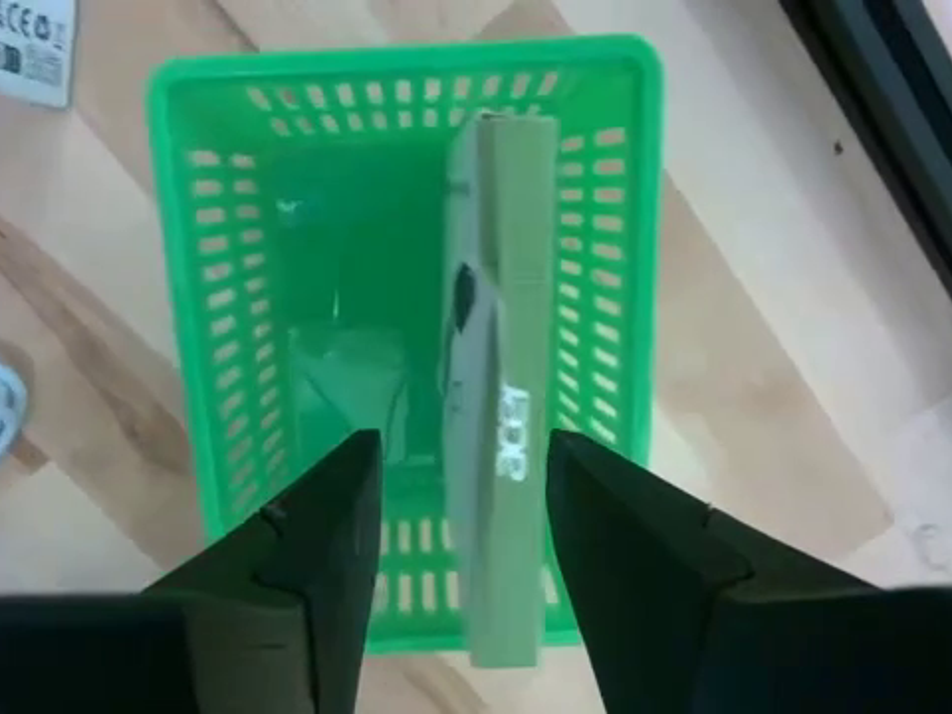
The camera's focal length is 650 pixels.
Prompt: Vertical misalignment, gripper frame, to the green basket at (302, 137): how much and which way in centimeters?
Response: Estimate: 4.9 centimetres up.

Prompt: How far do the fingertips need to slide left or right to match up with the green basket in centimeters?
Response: Roughly 4.3 centimetres to the left for the green basket.

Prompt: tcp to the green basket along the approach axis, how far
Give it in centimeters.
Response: Around 10.2 centimetres to go.

